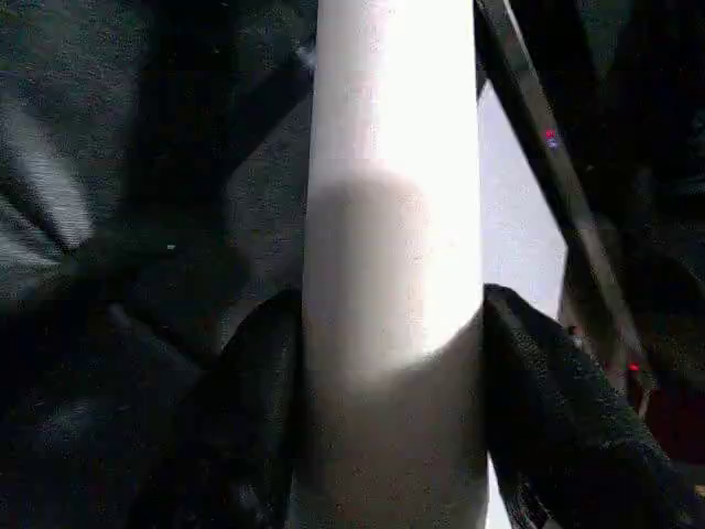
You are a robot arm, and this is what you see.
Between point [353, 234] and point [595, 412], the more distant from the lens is point [353, 234].
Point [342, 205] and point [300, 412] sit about 0.043 meters from each other.
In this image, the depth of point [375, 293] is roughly 0.083 meters.
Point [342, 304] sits 0.085 meters from the camera.
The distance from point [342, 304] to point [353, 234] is 0.014 meters.
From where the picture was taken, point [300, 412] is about 0.088 meters away.
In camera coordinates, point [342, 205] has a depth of 0.089 meters.
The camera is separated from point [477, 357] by 0.087 meters.
